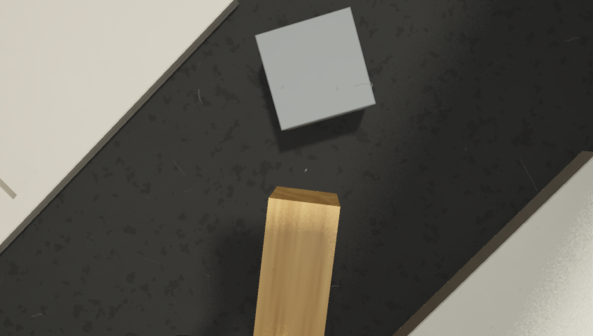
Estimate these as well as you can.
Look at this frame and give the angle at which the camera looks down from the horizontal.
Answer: Around 84 degrees.
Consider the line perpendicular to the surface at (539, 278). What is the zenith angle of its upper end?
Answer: Around 0 degrees.
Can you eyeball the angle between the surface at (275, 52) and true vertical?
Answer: Around 90 degrees.
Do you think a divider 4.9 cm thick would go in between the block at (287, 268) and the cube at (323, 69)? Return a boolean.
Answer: False
